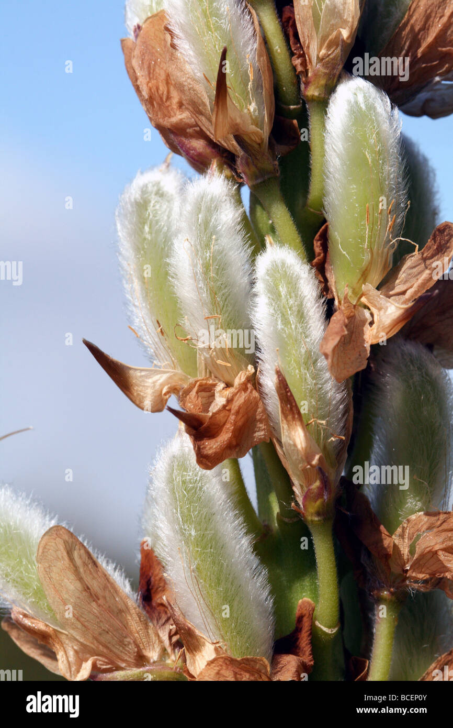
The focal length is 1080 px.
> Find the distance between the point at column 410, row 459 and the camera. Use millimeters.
70
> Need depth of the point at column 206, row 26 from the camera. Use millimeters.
68
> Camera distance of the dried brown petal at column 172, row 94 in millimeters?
74
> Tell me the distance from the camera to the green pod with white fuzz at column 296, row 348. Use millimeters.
66
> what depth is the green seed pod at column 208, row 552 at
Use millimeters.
66
